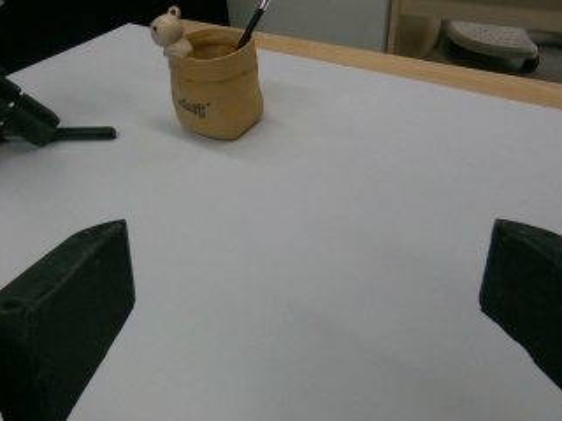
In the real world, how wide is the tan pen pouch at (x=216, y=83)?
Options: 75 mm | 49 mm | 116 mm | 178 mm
75 mm
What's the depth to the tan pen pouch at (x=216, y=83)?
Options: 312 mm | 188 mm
312 mm
